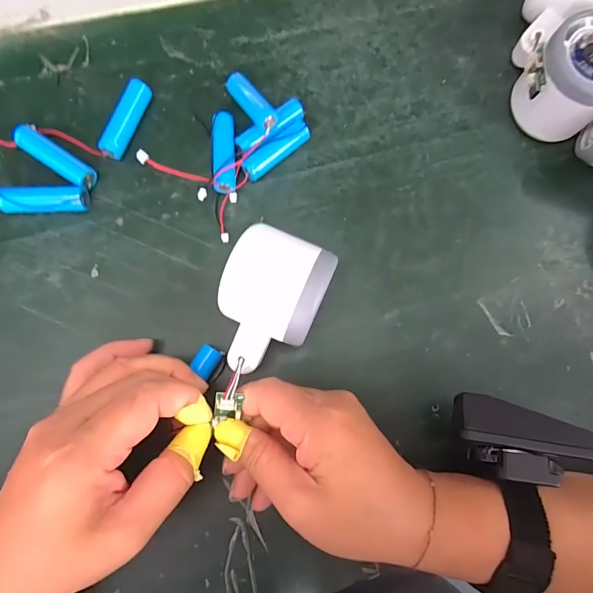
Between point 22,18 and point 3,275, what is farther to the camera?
point 22,18

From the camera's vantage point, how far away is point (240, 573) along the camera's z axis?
22.7 cm

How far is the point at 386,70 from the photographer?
0.30 m

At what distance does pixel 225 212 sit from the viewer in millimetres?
272

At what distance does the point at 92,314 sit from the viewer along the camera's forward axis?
10.20 inches

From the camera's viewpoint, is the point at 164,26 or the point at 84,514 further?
the point at 164,26

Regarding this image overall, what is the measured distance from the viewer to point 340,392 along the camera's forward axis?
208 millimetres

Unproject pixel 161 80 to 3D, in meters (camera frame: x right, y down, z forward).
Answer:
(-0.092, -0.147, 0.288)

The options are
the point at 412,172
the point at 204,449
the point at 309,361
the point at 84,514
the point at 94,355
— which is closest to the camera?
the point at 84,514

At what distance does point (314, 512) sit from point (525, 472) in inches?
4.32

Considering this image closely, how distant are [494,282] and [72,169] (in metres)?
0.29

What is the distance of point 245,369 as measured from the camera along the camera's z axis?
224mm

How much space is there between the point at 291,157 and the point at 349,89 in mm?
68

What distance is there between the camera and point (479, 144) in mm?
289

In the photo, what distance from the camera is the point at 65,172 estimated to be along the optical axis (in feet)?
0.87

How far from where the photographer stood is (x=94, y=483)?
0.534ft

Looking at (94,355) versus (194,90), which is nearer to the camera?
(94,355)

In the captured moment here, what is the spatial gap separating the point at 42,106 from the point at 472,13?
0.32 meters

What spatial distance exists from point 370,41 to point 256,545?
0.36 meters

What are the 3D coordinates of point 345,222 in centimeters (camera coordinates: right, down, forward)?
(3.5, -5.0, 27.5)

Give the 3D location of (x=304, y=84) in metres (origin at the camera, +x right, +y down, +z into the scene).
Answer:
(0.007, -0.150, 0.293)

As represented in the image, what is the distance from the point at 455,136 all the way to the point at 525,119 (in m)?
0.05

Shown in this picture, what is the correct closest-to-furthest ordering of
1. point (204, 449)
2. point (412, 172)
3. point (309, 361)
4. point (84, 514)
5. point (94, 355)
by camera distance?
1. point (84, 514)
2. point (204, 449)
3. point (94, 355)
4. point (309, 361)
5. point (412, 172)
